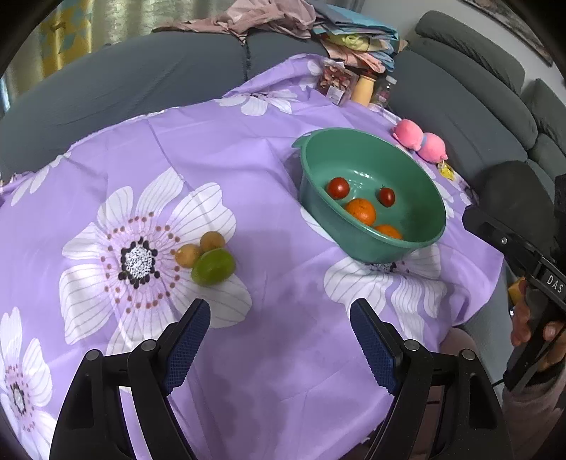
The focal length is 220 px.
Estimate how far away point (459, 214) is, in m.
0.402
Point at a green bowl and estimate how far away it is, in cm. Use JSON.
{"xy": [368, 162], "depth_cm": 31.8}
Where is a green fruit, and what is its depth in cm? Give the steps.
Position in the image: (215, 265)
Opposite edges: (205, 252), (220, 282)
Size in the image = √((220 - 205)² + (282 - 252)²) = 34 px
Actual size ≈ 3.1 cm
Distance = focal length × actual size / size in the image = 220 × 3.1 / 34 = 20.1 cm
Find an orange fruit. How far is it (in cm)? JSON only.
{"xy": [360, 208], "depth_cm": 25.4}
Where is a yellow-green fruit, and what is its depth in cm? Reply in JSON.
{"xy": [187, 254], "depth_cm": 20.1}
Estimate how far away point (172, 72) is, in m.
0.351
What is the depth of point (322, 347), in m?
0.187
